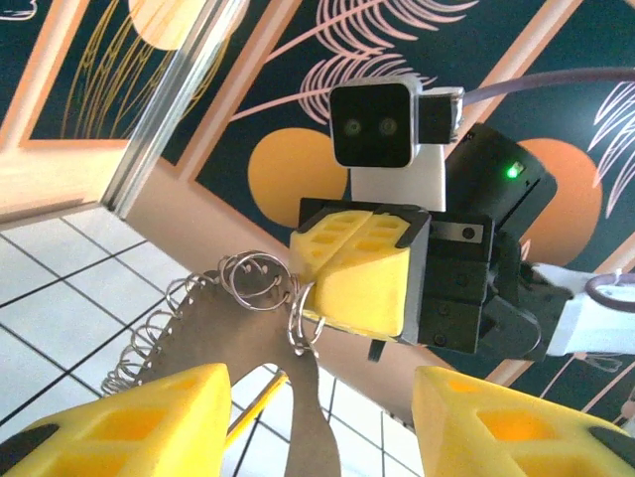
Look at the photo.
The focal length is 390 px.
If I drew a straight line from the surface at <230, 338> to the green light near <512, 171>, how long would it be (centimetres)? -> 20.1 centimetres
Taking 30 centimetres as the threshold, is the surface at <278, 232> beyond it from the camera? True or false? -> true
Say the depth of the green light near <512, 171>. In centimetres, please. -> 24.6 centimetres
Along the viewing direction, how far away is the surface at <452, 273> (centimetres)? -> 19.1 centimetres
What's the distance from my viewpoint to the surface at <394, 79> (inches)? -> 7.2 inches
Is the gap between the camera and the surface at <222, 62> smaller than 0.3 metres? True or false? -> false
